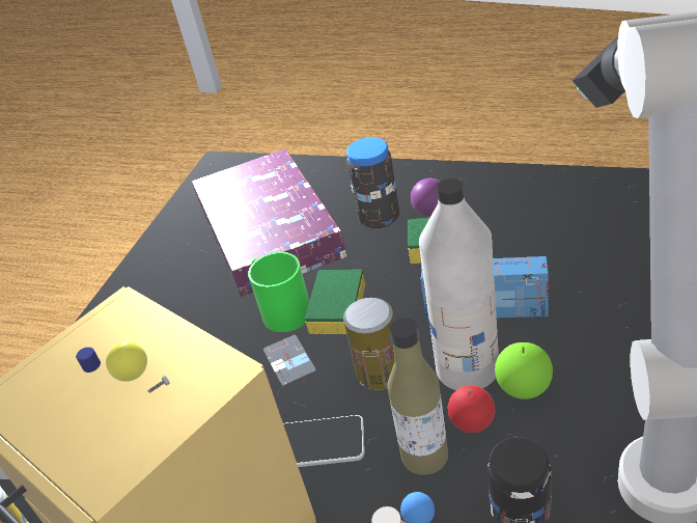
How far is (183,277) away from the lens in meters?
1.350

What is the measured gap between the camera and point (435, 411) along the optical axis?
90.6 cm

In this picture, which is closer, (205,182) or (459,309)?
(459,309)

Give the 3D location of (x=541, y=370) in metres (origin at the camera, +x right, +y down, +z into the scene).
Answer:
(0.247, 0.140, 0.994)

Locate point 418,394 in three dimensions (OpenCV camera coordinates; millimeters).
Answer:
(79, 150, 880)

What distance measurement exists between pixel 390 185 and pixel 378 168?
1.91 inches

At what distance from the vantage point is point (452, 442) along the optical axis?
3.285ft

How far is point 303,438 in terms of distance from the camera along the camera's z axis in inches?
40.77

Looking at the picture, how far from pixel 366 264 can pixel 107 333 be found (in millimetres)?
539

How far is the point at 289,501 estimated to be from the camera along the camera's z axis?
0.887 m

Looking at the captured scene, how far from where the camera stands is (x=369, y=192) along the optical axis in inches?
51.56

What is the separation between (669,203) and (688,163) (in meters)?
0.040

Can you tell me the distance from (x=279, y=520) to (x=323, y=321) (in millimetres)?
352

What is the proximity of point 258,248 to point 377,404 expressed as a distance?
35.6cm

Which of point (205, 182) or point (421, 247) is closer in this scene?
point (421, 247)

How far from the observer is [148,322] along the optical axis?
0.853 meters

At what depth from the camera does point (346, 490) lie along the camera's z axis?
974 millimetres

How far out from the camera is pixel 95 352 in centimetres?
83.0

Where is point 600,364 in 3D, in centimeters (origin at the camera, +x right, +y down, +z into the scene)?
(34.2, 14.0, 105.7)

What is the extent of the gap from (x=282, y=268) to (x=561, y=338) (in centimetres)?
43.4
